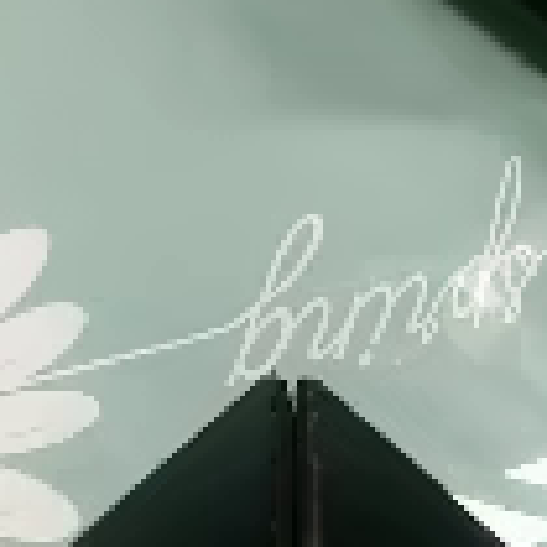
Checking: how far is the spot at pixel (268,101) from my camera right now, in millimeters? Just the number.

293

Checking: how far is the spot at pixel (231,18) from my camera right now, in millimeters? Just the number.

285

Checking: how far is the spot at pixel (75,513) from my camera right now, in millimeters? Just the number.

284

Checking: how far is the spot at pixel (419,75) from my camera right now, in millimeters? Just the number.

314

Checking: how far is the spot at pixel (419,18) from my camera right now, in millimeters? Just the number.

311

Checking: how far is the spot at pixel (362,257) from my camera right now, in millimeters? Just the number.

314

